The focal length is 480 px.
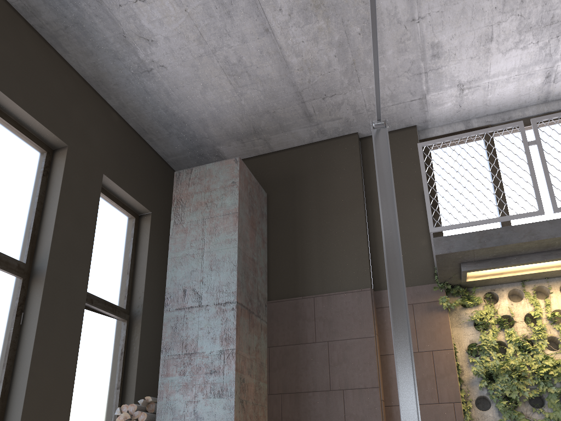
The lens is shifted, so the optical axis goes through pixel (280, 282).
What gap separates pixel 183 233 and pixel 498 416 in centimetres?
356

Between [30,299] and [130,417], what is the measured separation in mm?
1398

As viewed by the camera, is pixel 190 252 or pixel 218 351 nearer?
pixel 218 351

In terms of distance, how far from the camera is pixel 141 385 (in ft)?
16.7

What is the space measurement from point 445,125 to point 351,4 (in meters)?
2.06

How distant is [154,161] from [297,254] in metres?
2.17

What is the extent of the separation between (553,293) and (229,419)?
3.29m

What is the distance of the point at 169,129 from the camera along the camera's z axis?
5.64m

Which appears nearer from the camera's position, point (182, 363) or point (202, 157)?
point (182, 363)

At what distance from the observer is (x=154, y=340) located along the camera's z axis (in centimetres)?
543

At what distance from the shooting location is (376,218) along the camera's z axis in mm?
5397

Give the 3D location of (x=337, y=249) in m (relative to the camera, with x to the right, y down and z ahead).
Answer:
(0.63, -0.37, 5.30)

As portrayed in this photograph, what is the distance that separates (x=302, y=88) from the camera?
16.6ft

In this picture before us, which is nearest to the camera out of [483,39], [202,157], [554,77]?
[483,39]

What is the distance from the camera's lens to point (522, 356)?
178 inches

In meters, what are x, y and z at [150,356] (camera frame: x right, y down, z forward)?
(-1.44, 0.81, 5.32)

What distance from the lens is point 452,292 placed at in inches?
191

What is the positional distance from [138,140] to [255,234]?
1854 millimetres

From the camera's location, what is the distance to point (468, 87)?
508cm

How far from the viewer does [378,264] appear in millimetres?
5209

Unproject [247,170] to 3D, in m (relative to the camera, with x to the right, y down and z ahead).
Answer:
(-0.36, -1.25, 5.35)

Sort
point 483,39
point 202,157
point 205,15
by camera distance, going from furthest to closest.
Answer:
point 202,157 > point 483,39 > point 205,15

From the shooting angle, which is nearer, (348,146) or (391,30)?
(391,30)
